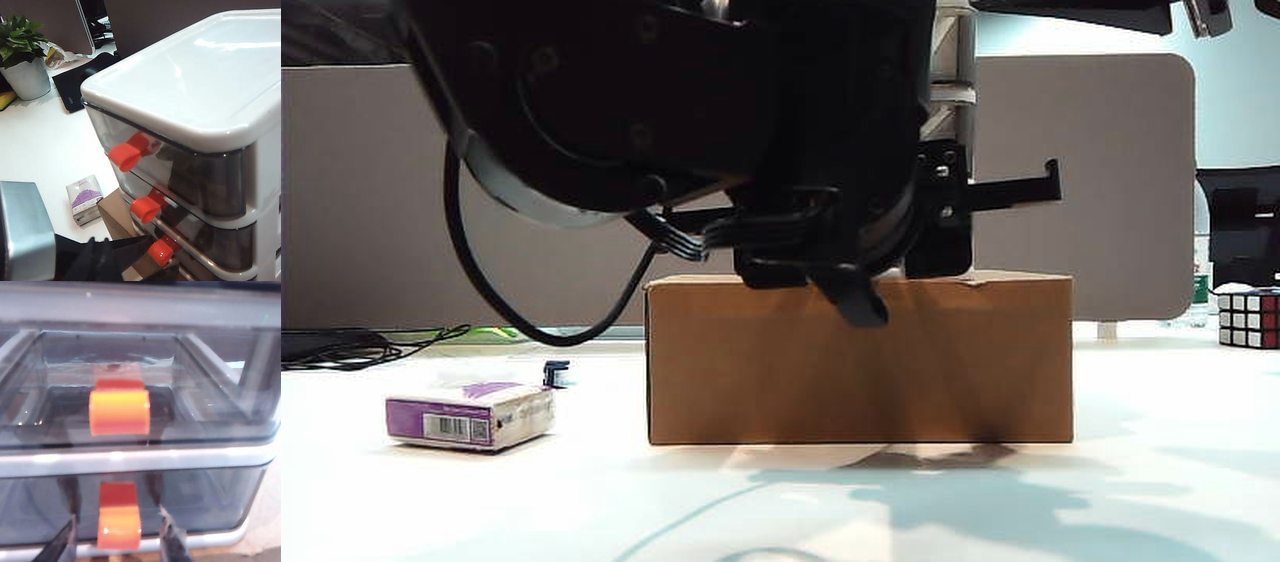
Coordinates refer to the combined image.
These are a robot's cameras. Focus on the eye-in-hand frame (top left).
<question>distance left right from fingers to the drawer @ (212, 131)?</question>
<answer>right: 1.7 inches</answer>
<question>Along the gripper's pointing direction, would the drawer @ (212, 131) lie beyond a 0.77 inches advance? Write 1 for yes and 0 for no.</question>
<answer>1</answer>
